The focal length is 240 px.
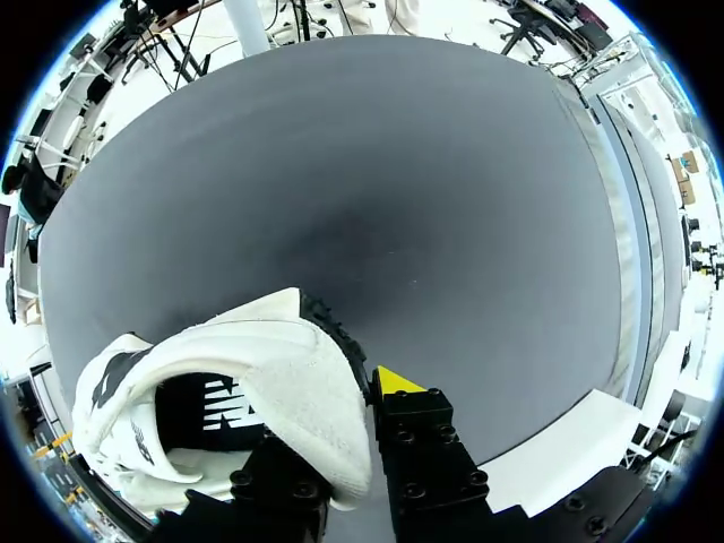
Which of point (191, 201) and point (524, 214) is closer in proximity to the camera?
point (191, 201)

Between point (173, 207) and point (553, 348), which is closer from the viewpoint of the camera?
point (173, 207)

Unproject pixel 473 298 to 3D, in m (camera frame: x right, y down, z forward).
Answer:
(0.121, 0.022, 0.235)

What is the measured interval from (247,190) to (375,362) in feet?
0.732

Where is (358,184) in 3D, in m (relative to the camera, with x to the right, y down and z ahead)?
(-0.002, -0.093, 0.228)

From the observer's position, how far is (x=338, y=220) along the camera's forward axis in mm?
227

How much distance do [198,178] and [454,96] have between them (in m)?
0.343

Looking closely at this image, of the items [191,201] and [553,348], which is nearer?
[191,201]

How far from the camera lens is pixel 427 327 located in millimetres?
232

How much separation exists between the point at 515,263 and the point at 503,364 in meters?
0.123

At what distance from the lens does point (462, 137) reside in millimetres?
236

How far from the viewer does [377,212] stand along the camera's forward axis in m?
0.230

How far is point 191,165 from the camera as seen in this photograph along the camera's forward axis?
0.711ft

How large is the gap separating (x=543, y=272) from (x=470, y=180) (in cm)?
15.2

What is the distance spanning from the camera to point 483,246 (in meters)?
0.236

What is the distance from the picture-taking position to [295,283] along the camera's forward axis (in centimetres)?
22.5

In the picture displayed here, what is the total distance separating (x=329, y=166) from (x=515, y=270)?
0.239 metres

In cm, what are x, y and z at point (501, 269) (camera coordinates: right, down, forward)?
(16.0, -0.9, 23.7)

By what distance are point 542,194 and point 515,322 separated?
181 millimetres

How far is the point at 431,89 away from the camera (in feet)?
0.767

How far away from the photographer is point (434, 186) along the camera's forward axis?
0.765ft
